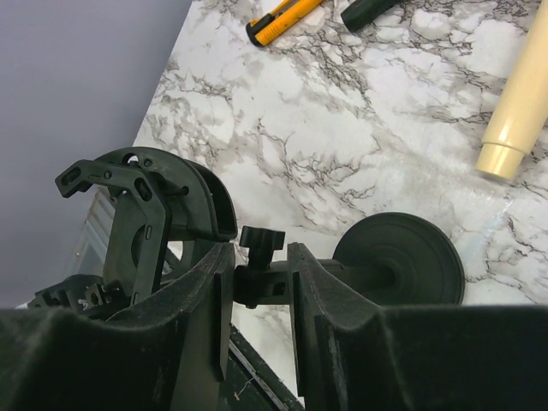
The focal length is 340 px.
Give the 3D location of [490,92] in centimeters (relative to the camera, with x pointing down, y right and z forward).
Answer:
(-9.1, 16.9, 26.2)

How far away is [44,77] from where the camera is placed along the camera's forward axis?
1.592 feet

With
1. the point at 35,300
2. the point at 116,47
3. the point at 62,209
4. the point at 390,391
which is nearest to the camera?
the point at 390,391

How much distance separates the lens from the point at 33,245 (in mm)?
598

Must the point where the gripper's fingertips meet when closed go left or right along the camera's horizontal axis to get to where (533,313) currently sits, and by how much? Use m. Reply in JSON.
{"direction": "right", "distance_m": 0.032}

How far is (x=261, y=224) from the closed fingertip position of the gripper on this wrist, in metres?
0.236

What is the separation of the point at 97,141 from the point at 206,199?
0.527 m

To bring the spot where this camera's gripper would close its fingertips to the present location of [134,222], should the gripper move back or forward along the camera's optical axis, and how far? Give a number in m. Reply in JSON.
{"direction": "forward", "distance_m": 0.042}

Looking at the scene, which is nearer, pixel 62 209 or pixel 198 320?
pixel 198 320

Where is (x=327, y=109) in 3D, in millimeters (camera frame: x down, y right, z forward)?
(-102, 53, 350)

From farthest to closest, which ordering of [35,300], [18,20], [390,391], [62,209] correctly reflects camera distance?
1. [62,209]
2. [18,20]
3. [35,300]
4. [390,391]

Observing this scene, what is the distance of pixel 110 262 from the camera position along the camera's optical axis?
0.195m

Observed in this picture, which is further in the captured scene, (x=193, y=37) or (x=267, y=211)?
(x=193, y=37)

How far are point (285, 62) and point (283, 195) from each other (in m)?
0.159

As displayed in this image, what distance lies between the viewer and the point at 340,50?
1.146 ft

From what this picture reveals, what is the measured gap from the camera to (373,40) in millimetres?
327

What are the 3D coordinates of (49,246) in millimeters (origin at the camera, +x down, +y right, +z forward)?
(72, -422, 619)

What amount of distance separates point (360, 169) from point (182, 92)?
1.055 ft

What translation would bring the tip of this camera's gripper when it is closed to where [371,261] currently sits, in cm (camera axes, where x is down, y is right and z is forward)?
(2.7, 8.7, 13.9)

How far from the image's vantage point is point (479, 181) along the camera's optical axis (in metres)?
0.260

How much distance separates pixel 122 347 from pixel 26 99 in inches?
23.02

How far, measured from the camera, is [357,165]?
1.057 ft

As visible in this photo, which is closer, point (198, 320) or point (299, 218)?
point (198, 320)

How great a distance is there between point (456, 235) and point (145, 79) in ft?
1.787

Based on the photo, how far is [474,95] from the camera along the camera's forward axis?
0.879 ft

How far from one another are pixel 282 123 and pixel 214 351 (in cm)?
32.1

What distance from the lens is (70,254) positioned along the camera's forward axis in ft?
2.150
